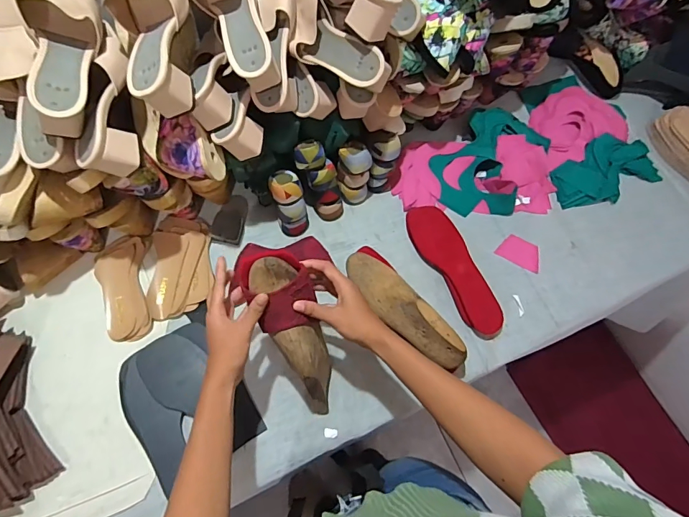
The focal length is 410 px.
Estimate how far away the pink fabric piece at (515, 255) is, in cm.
77.3
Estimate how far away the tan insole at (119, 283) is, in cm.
69.6
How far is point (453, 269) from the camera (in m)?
0.72
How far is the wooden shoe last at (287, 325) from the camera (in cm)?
56.7
